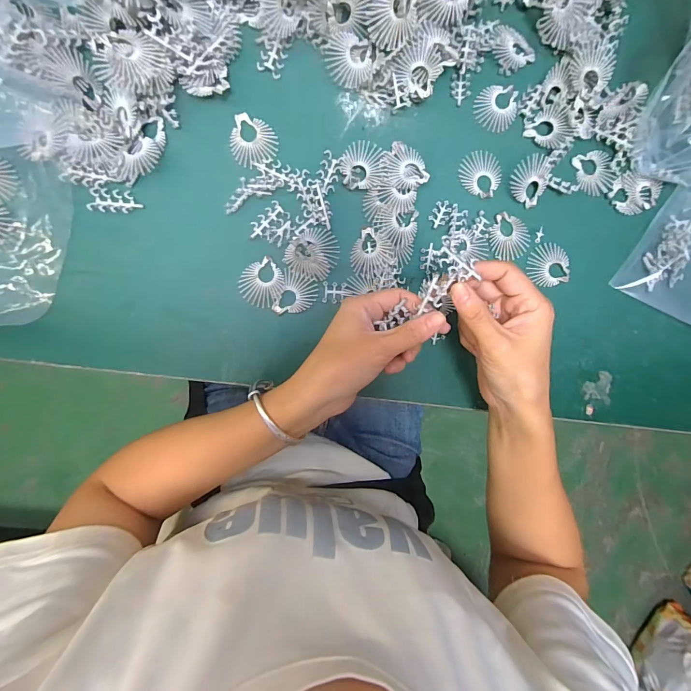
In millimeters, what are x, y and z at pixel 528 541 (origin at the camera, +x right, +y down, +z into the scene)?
(169, 181, 342)

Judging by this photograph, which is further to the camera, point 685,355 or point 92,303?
point 685,355

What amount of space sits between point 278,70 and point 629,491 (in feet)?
5.12

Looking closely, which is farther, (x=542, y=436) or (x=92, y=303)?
(x=92, y=303)

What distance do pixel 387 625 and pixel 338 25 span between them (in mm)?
445

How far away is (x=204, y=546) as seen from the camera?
0.758 feet

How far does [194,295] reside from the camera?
0.33m

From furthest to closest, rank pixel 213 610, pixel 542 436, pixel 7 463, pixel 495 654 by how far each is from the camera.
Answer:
pixel 7 463
pixel 542 436
pixel 495 654
pixel 213 610

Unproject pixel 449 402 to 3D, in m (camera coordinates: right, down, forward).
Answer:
(0.102, 0.055, 0.362)

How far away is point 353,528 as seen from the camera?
0.868ft

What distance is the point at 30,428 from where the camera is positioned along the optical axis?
1034 millimetres

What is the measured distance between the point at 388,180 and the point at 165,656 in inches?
14.02

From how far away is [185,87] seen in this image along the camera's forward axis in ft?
1.01

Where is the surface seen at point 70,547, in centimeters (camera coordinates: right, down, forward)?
(-17.8, 13.1, 23.9)

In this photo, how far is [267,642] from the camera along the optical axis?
0.631 feet

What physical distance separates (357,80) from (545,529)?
0.43 metres

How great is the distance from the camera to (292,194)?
12.97 inches

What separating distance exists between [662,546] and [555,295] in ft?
4.88

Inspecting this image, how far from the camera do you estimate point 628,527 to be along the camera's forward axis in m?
1.27

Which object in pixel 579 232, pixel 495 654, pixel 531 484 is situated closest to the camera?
pixel 495 654

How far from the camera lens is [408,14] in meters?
0.29

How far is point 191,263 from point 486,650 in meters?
0.35

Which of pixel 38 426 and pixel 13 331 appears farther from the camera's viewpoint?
pixel 38 426
